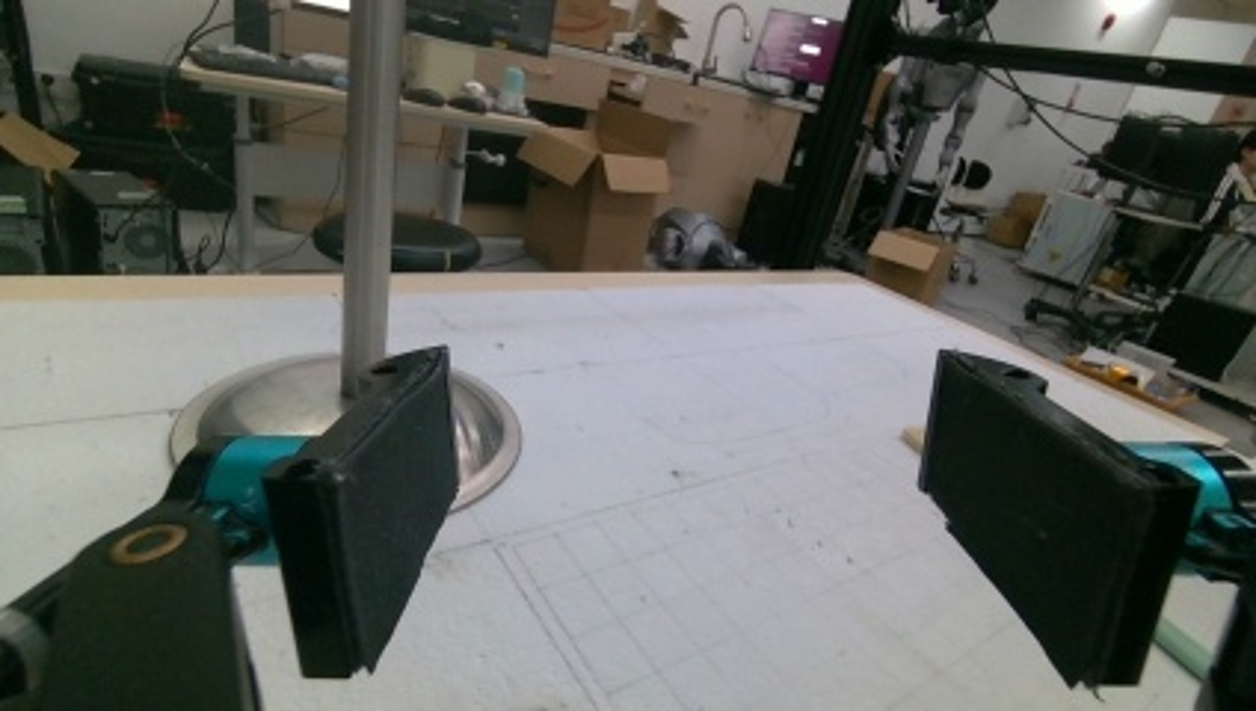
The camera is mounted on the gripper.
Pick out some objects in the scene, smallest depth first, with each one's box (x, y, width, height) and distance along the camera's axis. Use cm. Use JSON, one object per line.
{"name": "computer monitor", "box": [918, 353, 282, 334], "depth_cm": 7.5}
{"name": "metal pole stand", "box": [172, 0, 349, 510], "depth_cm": 30.0}
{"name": "white desk", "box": [0, 273, 1206, 438], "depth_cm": 30.8}
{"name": "black round stool", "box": [311, 213, 169, 60], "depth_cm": 119.6}
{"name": "black computer tower", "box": [0, 166, 59, 110], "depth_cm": 125.5}
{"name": "black computer tower", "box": [53, 169, 131, 107], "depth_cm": 138.4}
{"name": "white desk", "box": [181, 59, 364, 214], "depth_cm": 182.8}
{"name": "cardboard box", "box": [518, 101, 154, 169], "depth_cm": 228.4}
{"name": "cardboard box", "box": [865, 228, 92, 77], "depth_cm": 282.4}
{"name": "humanoid robot", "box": [877, 0, 121, 228], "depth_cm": 314.6}
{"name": "computer monitor", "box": [752, 9, 92, 83], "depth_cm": 348.2}
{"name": "black office chair", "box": [939, 157, 53, 127], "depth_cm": 368.4}
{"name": "cardboard box", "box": [1007, 193, 39, 32], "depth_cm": 459.7}
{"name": "cardboard box", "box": [986, 213, 48, 36], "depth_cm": 469.5}

